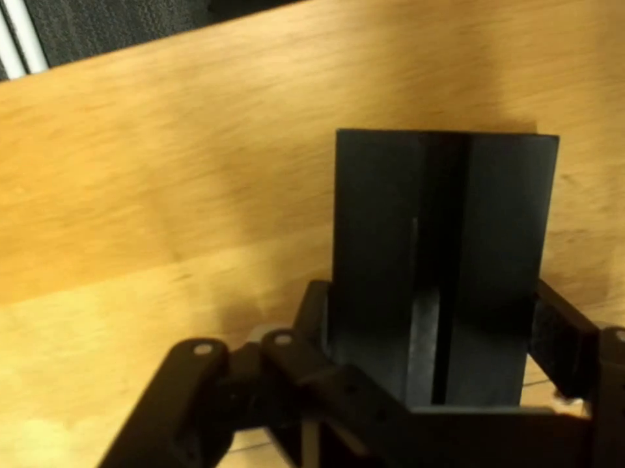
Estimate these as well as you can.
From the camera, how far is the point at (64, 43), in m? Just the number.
0.983

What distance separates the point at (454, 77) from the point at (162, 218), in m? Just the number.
0.102

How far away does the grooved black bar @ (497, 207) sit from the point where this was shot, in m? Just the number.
0.133

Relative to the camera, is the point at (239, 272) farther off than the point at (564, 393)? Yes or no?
yes

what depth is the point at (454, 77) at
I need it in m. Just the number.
0.143

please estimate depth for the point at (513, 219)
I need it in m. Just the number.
0.134

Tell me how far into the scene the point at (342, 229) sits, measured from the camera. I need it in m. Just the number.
0.142

